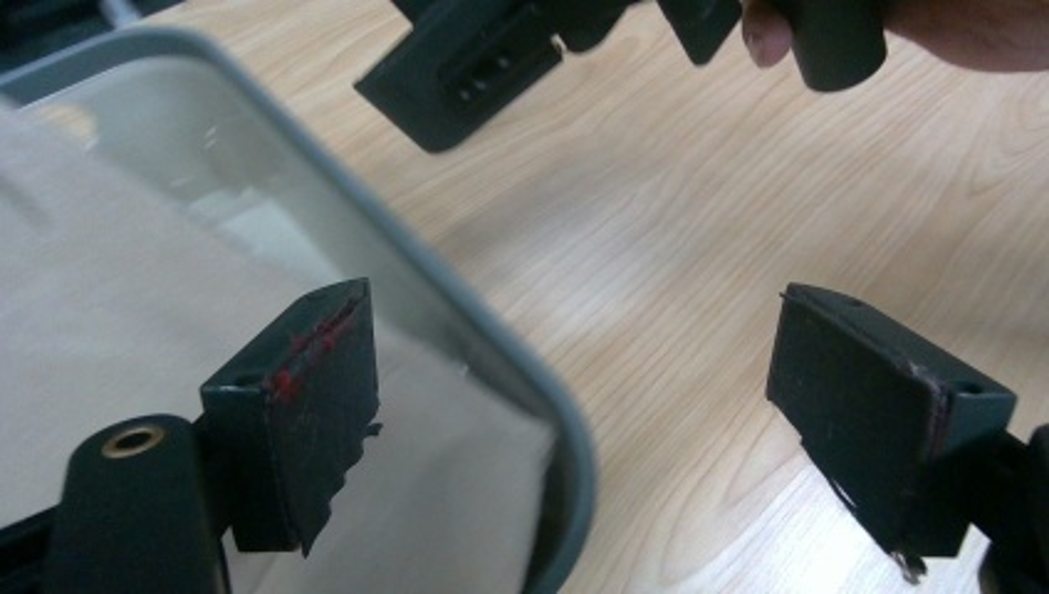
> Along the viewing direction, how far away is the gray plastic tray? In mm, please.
243 millimetres
